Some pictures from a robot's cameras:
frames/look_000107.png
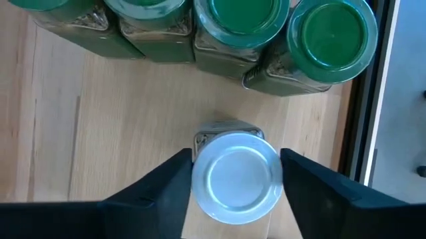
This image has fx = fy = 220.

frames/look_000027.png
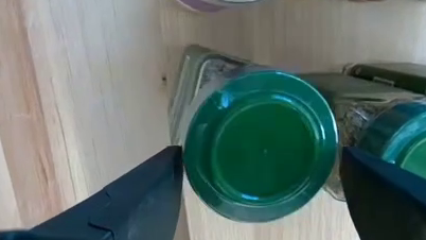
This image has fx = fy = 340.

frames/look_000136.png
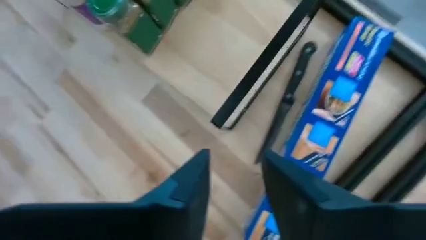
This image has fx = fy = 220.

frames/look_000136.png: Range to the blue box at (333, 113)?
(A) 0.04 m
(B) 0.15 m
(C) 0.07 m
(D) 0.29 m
D

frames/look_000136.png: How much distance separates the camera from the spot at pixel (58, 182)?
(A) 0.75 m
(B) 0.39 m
B

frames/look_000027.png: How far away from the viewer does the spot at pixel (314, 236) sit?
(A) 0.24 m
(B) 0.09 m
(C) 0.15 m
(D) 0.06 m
A

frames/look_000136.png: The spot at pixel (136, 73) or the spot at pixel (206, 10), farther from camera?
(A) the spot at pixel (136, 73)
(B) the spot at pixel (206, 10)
A

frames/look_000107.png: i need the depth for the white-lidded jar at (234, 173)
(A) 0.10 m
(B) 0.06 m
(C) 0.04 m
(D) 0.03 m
A

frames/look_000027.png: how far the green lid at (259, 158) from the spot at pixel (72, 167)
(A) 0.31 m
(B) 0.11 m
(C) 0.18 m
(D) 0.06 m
C

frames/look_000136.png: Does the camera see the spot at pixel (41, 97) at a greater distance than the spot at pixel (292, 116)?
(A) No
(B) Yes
B

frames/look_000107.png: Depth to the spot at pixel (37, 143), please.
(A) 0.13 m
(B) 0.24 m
B

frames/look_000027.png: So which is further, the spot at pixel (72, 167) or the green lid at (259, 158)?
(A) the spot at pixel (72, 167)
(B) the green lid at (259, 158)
A

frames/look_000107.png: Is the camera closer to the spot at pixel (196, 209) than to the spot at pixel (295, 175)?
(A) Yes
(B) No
B

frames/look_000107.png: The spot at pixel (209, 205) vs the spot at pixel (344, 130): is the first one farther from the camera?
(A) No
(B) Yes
A

